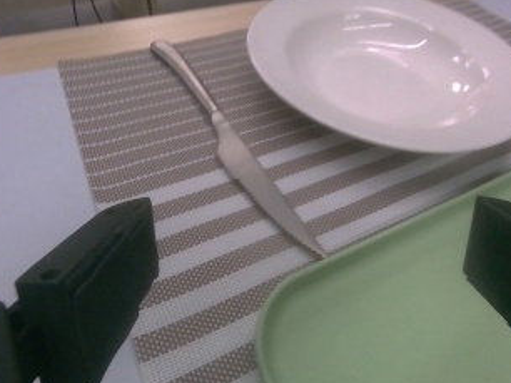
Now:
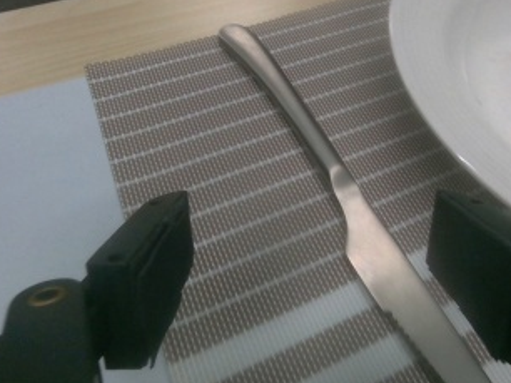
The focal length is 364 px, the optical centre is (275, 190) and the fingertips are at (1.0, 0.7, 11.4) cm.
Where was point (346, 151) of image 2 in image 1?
[225, 107]
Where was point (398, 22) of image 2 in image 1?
[253, 37]
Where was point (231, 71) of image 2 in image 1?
[157, 66]
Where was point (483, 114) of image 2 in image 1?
[313, 86]
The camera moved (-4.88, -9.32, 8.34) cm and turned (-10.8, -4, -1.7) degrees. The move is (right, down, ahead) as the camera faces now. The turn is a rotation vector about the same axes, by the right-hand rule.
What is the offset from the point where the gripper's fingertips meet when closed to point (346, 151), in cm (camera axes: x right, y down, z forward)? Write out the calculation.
Match in image 1: (225, 107)
Lens distortion: small
With the camera's turn undone = (225, 107) rotated by (10.8, 4, 1.7) degrees = (252, 30)
Disparity in y = 30 - 151 = -121 px
Pixels from centre = 30 - 190 = -160 px
Depth = (focal length * move down - pixels from centre * move ahead) / disparity = (364 * (-9.32) - (-160) * 8.34) / (-121) = (-3392.48 - (-1334.4)) / (-121) = -2058.08 / (-121) = 17.0 cm
Right of the camera = (x - centre x) * depth / focal length = (346 - 275) * 17.0 / 364 = 3.3 cm
Down from the camera = (y - centre y) * depth / focal length = (151 - 190) * 17.0 / 364 = -1.8 cm
Offset = (right, down, depth) - fingertips = (3.3, -1.8, 17.0) - (1.0, 0.7, 11.4) = (2.3, -2.5, 5.6) cm
Would the fingertips close on that exact spot? no
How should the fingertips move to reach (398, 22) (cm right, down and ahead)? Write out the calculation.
Match in image 1: (253, 37)
Lens distortion: small
With the camera's turn undone = (253, 37) rotated by (10.8, 4, 1.7) degrees = (284, -52)
Disparity in x = 284 - 398 = -114 px
Pixels from centre = 284 - 275 = 9 px
Depth = (focal length * move right - pixels from centre * move ahead) / disparity = (364 * (-4.88) - 9 * 8.34) / (-114) = (-1776.32 - 75.06) / (-114) = -1851.38 / (-114) = 16.2 cm
Right of the camera = (x - centre x) * depth / focal length = (398 - 275) * 16.2 / 364 = 5.5 cm
Down from the camera = (y - centre y) * depth / focal length = (22 - 190) * 16.2 / 364 = -7.5 cm
Offset = (right, down, depth) - fingertips = (5.5, -7.5, 16.2) - (1.0, 0.7, 11.4) = (4.5, -8.2, 4.8) cm
Would the fingertips close on that exact spot? no
